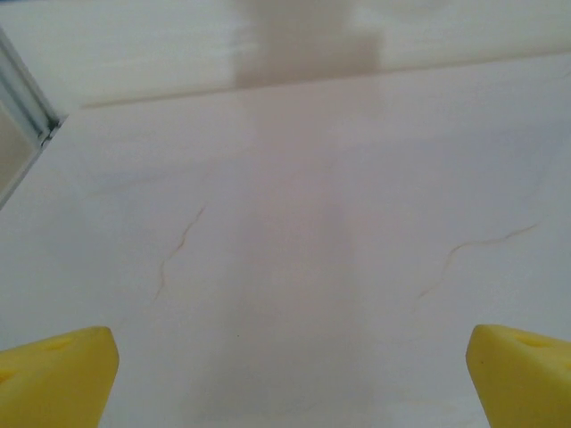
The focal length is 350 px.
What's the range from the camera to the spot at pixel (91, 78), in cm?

46

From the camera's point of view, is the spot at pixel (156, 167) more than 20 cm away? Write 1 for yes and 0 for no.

1

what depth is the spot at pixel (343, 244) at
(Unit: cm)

27

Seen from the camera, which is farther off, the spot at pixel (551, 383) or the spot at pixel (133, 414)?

spot at pixel (133, 414)

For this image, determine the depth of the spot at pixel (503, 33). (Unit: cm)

45

